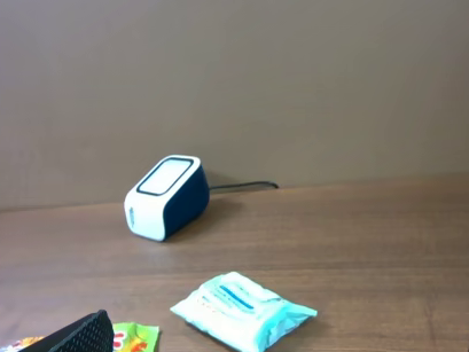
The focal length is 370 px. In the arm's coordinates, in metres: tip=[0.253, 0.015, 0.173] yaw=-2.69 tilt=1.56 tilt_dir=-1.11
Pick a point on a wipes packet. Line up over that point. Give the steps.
Wipes packet: at (234, 310)
Where the gripper would land: below the image
Gap right in the image ≈ -0.078 m
Gap up in the image ≈ 0.196 m
Image right, in the arm's axes = (cos(yaw), sin(yaw)) = (cos(-2.69), sin(-2.69)) = (-0.900, -0.436)
Image up, in the arm's axes = (-sin(yaw), cos(yaw)) = (0.436, -0.900)
Move = gap right × image right + gap up × image up = -0.078 × (-0.900, -0.436) + 0.196 × (0.436, -0.900) = (0.156, -0.142) m
Goal = tip + move = (0.253, 0.015) + (0.156, -0.142) = (0.409, -0.127) m
Distance to move = √(0.156² + (-0.142)²) = 0.211 m
Lined up before moving (within 0.02 m)? 0.211 ≥ 0.02, so no
